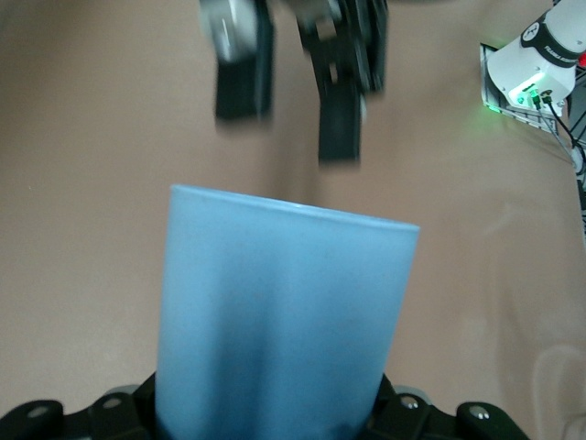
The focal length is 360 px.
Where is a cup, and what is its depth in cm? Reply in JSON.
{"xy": [284, 311], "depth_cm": 9.0}
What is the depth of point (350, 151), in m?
0.259
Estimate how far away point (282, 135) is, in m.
0.625
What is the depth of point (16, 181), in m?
0.475
